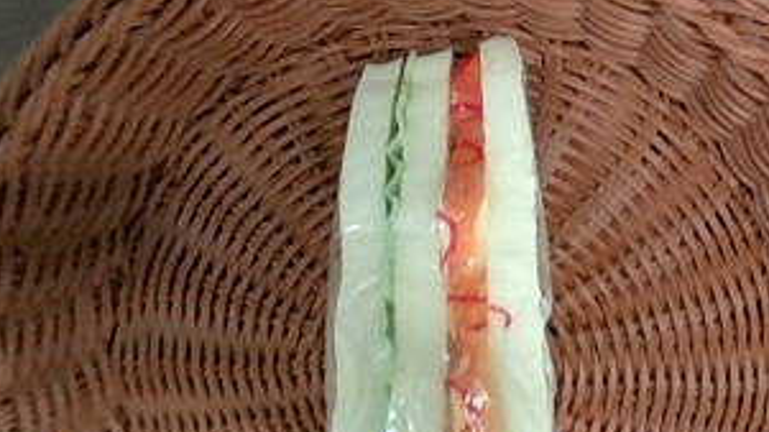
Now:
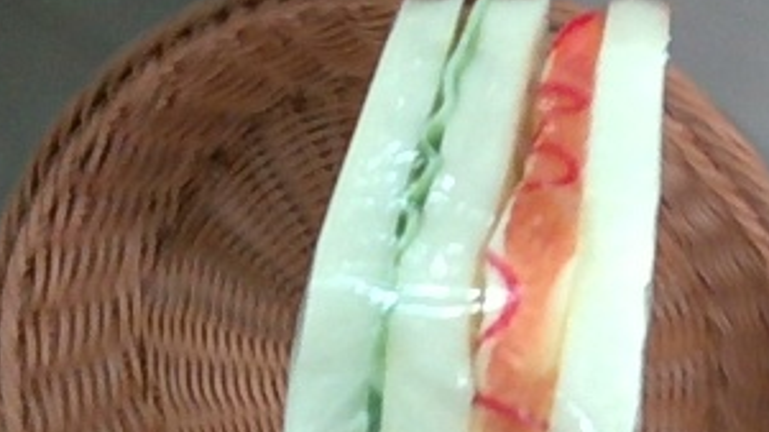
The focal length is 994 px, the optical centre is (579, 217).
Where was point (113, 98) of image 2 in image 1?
[16, 127]
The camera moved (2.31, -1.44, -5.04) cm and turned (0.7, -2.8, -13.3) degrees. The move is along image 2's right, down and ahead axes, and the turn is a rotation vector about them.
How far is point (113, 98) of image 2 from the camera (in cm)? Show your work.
In image 1: (16, 127)
Lens distortion: small
Without the rotation = (16, 127) rotated by (-0.7, 2.8, 13.3) degrees = (112, 23)
Shift in y = 23 − 98 = -75 px
Pixels from centre = 23 − 217 = -194 px
Depth = (focal length × move down − pixels from centre × move ahead) ÷ shift = (994 × (-1.44) − (-194) × (-5.04)) ÷ (-75) = (-1431.36 − 977.76) ÷ (-75) = -2409.12 ÷ (-75) = 32.1 cm
